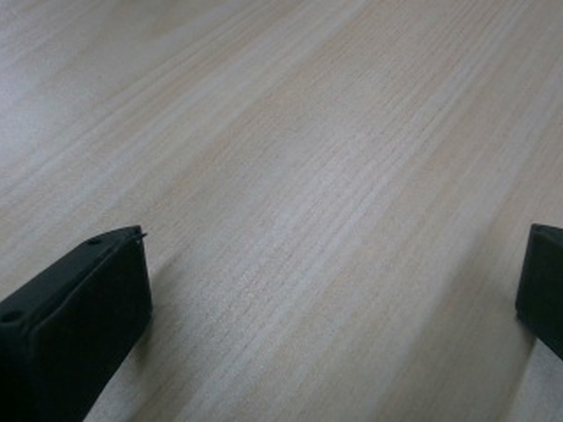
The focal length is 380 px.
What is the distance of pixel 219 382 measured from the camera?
90mm

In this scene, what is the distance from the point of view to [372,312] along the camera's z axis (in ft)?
0.314

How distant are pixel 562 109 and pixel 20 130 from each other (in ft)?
0.588

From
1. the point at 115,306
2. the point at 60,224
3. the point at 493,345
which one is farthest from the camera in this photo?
the point at 60,224

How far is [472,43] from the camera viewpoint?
0.139 m

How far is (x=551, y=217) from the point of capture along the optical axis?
106 millimetres

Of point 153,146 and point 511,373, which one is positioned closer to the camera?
point 511,373

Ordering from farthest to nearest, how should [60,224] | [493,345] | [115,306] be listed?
1. [60,224]
2. [493,345]
3. [115,306]

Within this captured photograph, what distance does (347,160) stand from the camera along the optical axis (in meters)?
0.117

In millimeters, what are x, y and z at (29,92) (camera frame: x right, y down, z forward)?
(-86, -41, 135)

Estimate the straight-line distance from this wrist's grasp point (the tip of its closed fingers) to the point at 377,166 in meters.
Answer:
0.025

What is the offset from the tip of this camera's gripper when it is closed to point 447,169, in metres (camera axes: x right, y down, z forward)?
(0.035, -0.020, 0.001)

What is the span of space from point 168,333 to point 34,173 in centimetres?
6.7

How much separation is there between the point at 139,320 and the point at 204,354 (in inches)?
0.75

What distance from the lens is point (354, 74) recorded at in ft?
0.438

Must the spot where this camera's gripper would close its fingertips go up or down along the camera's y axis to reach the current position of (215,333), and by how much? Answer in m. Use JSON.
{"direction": "down", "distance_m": 0.023}

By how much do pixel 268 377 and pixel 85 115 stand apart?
4.01 inches

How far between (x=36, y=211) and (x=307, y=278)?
0.080m

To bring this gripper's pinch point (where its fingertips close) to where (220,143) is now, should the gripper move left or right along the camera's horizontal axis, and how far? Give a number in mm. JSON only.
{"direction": "left", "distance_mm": 35}

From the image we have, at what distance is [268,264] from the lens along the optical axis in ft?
0.338

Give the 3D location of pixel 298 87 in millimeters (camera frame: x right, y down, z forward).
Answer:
(6, -43, 132)

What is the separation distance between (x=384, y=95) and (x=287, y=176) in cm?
4.6

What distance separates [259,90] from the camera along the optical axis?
0.431ft

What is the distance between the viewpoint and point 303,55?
0.138 metres

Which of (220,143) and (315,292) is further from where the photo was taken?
(220,143)

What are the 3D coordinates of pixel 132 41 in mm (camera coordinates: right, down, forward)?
(-55, -63, 145)

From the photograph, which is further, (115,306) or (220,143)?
(220,143)
